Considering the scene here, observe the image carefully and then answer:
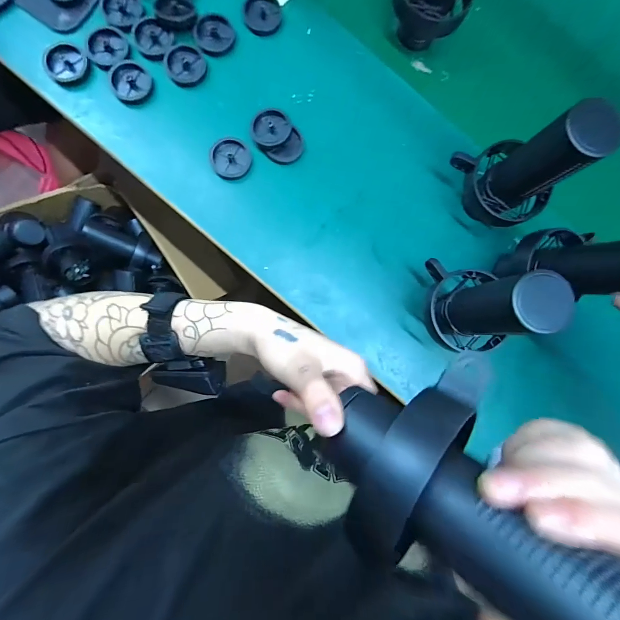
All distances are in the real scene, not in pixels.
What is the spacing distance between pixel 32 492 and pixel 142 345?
4.77 inches

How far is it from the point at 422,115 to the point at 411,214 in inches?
5.40

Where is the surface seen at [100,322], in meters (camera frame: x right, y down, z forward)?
(-0.172, 0.010, 0.264)

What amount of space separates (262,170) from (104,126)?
210mm

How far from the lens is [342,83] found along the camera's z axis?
44.3 centimetres

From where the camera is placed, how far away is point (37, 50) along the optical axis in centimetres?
41.2

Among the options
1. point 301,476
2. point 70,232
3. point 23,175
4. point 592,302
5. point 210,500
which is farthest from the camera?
point 23,175

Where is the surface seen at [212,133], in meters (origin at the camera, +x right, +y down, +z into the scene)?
(-0.131, -0.237, 0.431)

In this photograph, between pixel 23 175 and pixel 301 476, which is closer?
pixel 301 476

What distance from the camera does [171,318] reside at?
0.267 m

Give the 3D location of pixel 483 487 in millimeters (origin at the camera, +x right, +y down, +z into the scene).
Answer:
(78, 80, 144)

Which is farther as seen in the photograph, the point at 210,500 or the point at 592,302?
the point at 592,302

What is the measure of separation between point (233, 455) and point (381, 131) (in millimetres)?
442

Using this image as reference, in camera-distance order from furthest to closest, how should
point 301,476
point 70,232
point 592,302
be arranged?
1. point 70,232
2. point 592,302
3. point 301,476

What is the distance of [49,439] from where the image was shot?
0.198 m

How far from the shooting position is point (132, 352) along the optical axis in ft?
0.899

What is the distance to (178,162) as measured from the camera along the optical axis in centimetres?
42.6

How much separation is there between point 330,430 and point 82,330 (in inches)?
8.75

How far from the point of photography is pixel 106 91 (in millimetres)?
420

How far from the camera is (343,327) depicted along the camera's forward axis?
415 mm

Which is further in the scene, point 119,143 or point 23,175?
point 23,175

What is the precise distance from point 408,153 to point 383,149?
0.035 meters

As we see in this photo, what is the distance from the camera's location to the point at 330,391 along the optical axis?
19.0 cm
